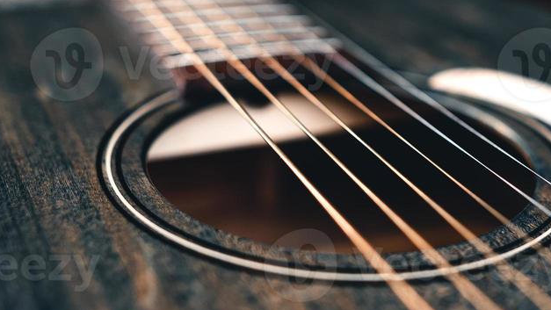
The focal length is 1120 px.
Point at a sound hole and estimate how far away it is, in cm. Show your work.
Pixel: (402, 175)
Edge pixels: (147, 167), (534, 182)
Size in the image = √((534 − 147)² + (182 − 167)²) = 387 px
Actual size ≈ 10.0 cm
Distance = focal length × actual size / size in the image = 1120 × 10.0 / 387 = 28.9 cm
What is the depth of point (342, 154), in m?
0.292
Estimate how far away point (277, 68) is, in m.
0.322
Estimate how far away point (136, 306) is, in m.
0.212
